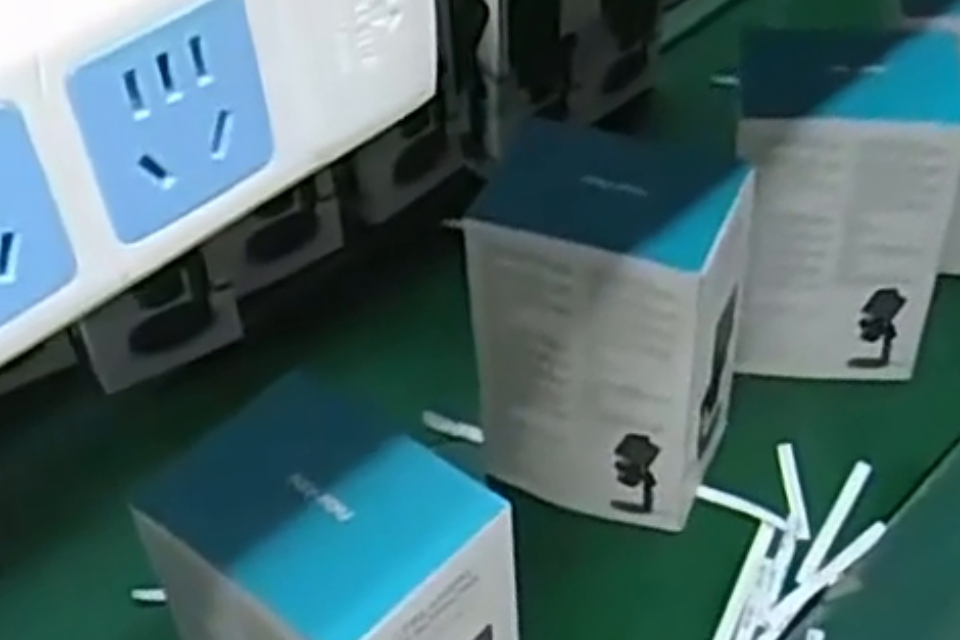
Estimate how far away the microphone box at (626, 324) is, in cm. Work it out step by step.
Edges: (611, 133), (611, 521)
Actual size ≈ 25.7 cm
Size in pixels = 521 - 133 = 388 px
Focal length ≈ 1270 px
Distance = focal length · actual size / size in pixels = 1270 · 25.7 / 388 = 84.1 cm
